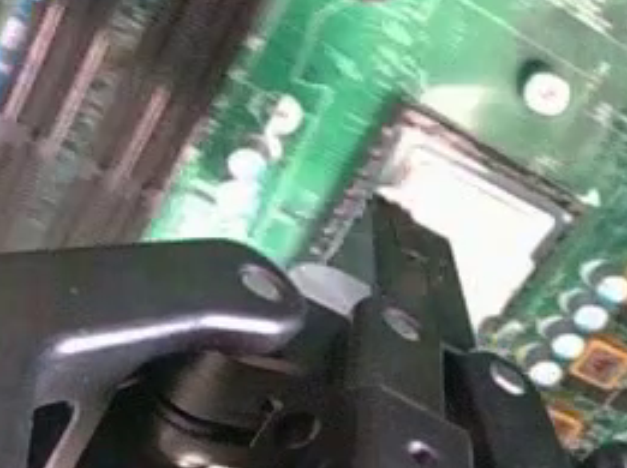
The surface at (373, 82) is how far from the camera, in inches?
6.7 in
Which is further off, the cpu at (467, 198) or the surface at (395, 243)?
the cpu at (467, 198)
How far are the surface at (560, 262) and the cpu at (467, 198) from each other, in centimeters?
2.7 cm
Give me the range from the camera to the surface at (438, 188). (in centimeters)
17.4 cm
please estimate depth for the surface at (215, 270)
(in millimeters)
111 mm
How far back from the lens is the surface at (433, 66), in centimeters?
17.0 cm
